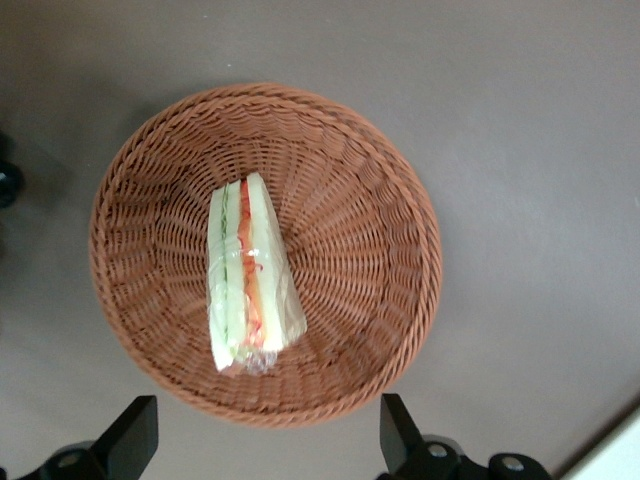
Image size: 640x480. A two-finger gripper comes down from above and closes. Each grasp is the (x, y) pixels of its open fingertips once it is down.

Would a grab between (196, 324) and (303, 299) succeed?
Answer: Yes

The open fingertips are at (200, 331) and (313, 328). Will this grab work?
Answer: Yes

